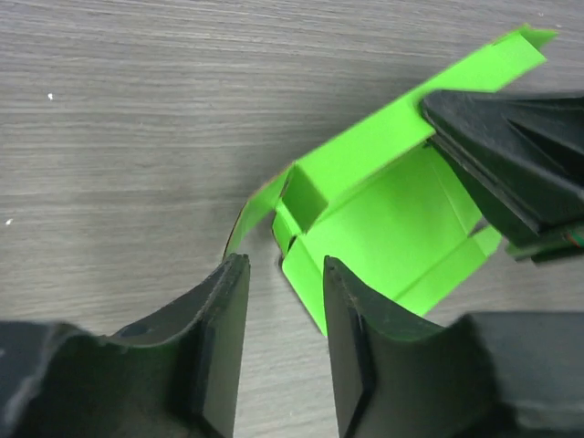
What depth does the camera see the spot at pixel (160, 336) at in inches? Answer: 2.7 in
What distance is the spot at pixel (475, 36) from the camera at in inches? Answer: 11.2 in
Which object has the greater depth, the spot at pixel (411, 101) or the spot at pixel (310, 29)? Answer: the spot at pixel (310, 29)
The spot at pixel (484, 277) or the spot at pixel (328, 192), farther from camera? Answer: the spot at pixel (484, 277)
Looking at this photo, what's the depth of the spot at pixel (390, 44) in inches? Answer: 10.3 in
